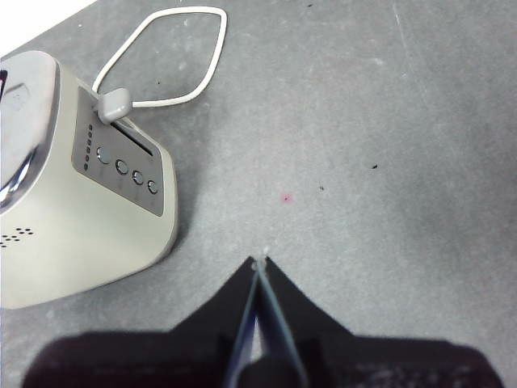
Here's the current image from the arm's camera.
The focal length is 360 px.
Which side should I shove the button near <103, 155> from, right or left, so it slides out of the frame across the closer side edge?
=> Right.
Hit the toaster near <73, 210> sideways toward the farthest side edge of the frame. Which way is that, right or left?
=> Right.
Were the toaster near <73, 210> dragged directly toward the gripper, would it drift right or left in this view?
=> Right.
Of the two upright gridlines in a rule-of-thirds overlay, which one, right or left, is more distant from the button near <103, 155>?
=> Right.
